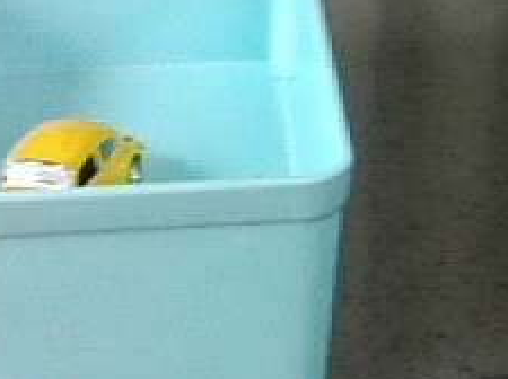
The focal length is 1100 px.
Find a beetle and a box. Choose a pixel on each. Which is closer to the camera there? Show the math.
Beetle: pixel (71, 154), depth ≈ 46.1 cm
Box: pixel (25, 321), depth ≈ 34.0 cm
Depths: 34.0 < 46.1
Answer: box
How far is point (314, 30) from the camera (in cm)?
41.7
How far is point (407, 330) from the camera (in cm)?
41.9
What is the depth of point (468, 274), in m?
0.45
